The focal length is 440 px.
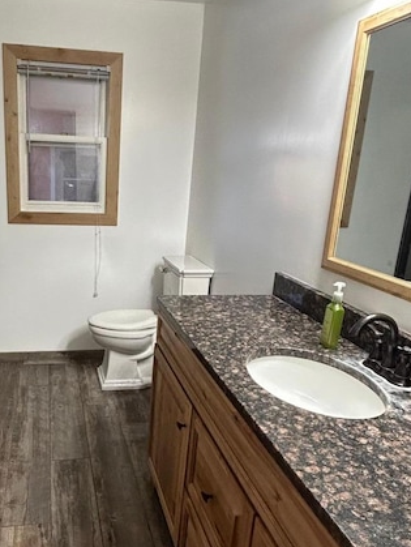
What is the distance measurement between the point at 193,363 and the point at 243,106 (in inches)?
61.9

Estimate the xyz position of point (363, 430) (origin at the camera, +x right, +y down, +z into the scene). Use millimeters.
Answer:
(331, 345, 1037)

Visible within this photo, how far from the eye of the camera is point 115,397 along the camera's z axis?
2.73 meters

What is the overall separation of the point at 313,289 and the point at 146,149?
174 centimetres

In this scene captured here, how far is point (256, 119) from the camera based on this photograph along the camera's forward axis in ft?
7.65

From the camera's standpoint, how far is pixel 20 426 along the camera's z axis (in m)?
2.28

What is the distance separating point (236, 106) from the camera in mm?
2538

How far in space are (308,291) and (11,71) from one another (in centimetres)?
224

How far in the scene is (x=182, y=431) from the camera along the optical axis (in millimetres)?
1499

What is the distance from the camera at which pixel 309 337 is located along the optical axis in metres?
1.60

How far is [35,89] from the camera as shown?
2.80 meters

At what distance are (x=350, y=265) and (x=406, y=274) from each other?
0.74 ft

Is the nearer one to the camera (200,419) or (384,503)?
(384,503)

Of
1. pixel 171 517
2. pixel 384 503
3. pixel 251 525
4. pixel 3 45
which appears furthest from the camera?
pixel 3 45

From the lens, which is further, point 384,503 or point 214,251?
point 214,251

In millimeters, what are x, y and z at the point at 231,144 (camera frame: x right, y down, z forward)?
(118, -712, 2582)

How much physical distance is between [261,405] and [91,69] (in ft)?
8.48

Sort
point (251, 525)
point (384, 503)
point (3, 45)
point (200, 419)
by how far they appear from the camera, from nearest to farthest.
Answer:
1. point (384, 503)
2. point (251, 525)
3. point (200, 419)
4. point (3, 45)

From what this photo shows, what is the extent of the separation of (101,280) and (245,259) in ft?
4.07

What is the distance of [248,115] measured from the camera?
7.90ft

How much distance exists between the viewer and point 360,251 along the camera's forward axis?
5.33 feet

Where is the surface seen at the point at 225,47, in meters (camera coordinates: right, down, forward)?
(0.08, -1.30, 2.70)

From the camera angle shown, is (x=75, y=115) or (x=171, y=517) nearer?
(x=171, y=517)
